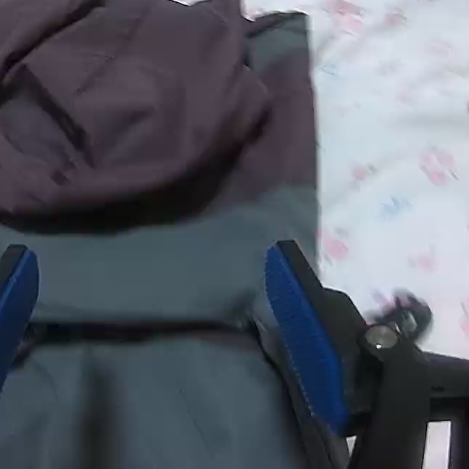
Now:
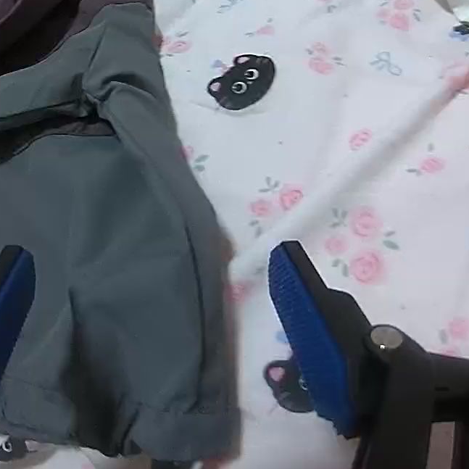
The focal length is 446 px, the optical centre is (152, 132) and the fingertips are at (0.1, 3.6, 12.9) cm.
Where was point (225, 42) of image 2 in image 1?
[385, 263]
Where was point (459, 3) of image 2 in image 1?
out of view
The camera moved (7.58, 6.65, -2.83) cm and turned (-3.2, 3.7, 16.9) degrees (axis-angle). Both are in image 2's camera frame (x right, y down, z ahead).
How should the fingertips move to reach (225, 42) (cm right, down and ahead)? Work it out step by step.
Match in image 1: (385, 263)
Lens distortion: too large to triangulate
Depth ~ 22.7 cm
Right of the camera = (x - centre x) * depth / focal length = (225 - 152) * 22.7 / 446 = 3.7 cm
Down from the camera = (y - centre y) * depth / focal length = (42 - 132) * 22.7 / 446 = -4.6 cm
Offset = (right, down, depth) - fingertips = (3.7, -4.6, 22.7) - (0.1, 3.6, 12.9) = (3.6, -8.2, 9.8) cm
Would closing now pinch that exact spot? no
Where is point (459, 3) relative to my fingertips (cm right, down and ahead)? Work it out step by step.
Match in image 1: out of view, so can't triangulate
Depth ~ 19.0 cm
Right of the camera ~ 16.5 cm
Down from the camera ~ -6.9 cm
Offset = (right, down, depth) - fingertips = (16.5, -6.9, 19.0) - (0.1, 3.6, 12.9) = (16.4, -10.5, 6.1) cm
Would closing now pinch that exact spot? no
